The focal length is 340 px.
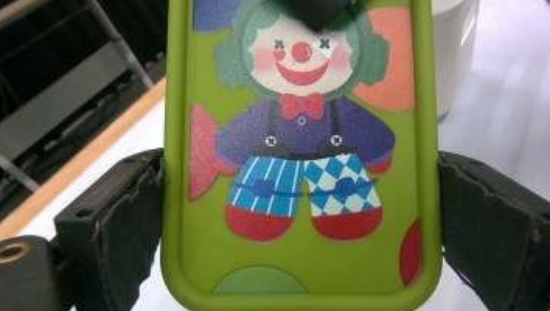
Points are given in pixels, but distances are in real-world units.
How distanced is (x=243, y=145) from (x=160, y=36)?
2531mm

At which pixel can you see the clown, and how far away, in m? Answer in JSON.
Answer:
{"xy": [299, 118], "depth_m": 0.091}

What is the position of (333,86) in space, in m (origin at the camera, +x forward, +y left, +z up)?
(0.093, -0.016, 0.019)

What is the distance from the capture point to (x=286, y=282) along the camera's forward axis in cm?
8.3

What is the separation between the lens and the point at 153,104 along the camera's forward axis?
1.609 feet

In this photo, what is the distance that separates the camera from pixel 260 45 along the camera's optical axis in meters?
0.094

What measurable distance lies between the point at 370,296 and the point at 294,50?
0.067 m

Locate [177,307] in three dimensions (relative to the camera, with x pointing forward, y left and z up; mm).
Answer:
(234, 69, -107)

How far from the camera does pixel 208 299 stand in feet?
0.267

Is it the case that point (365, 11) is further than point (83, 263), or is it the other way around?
point (365, 11)

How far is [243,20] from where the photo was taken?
94 mm

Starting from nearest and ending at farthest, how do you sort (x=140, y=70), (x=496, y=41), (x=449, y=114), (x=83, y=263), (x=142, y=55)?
(x=83, y=263) → (x=449, y=114) → (x=496, y=41) → (x=140, y=70) → (x=142, y=55)

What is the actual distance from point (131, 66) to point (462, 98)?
5.753 ft

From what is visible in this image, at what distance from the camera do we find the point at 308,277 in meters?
0.083

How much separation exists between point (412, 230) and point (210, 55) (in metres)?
0.070

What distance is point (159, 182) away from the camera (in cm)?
8.1

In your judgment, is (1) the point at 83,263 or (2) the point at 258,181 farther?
(2) the point at 258,181

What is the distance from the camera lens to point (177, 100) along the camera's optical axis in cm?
8.9
